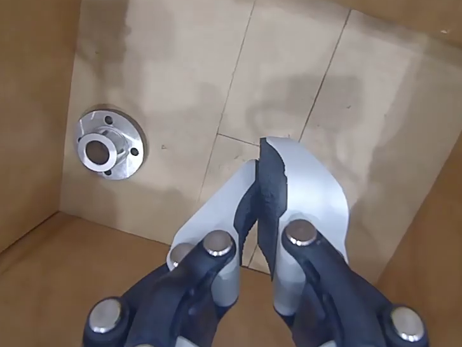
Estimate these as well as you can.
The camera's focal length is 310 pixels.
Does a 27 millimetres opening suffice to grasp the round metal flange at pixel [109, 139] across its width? no
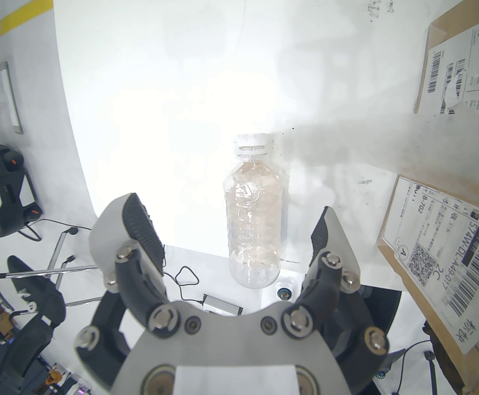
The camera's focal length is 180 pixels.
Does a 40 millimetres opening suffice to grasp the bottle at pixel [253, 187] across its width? no
